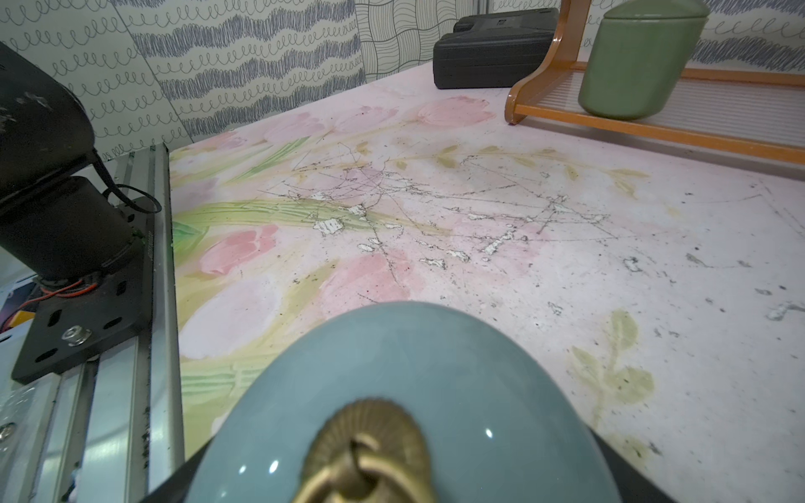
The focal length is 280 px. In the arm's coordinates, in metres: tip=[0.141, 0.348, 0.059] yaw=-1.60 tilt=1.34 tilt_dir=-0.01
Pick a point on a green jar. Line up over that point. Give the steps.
Green jar: at (650, 32)
Spot straight below the gripper: (412, 456)
Offset right in the image: about 0.211 m
Offset up in the image: about 0.240 m
Image right, in the arm's axes = (cos(yaw), sin(yaw)) = (cos(-1.60), sin(-1.60)) = (-0.029, -1.000)
Image up, in the arm's axes = (-sin(yaw), cos(yaw)) = (1.000, -0.029)
Move = offset right * image right + offset up * image up = 0.211 * (-0.029, -1.000) + 0.240 * (1.000, -0.029) = (0.234, -0.218) m
New position = tip + move = (0.141, 0.348) + (0.234, -0.218) = (0.375, 0.130) m
Distance to move = sqrt(0.234^2 + (-0.218)^2) = 0.320 m
Lined up to begin with (within 0.02 m)? 0.320 >= 0.02, so no
